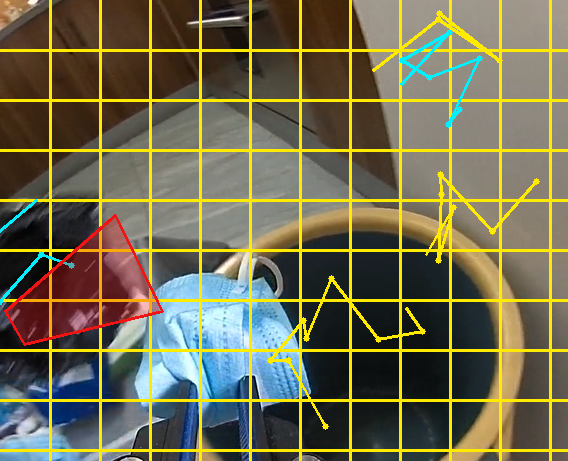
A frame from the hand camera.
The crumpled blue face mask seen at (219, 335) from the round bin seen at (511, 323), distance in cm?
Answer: 19.8 cm.
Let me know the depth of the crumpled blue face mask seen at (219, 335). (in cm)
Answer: 11.6 cm.
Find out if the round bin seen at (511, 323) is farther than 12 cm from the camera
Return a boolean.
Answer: True
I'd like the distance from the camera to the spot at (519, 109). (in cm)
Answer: 18.8 cm.
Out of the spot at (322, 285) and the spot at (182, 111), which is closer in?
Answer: The spot at (322, 285).
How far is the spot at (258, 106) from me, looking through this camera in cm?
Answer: 113.9 cm.
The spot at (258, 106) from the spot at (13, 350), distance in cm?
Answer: 109.8 cm.
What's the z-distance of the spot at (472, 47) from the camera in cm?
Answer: 19.5 cm.
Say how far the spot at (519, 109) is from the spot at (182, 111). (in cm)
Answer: 168.4 cm.
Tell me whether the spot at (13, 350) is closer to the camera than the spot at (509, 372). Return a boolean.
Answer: True
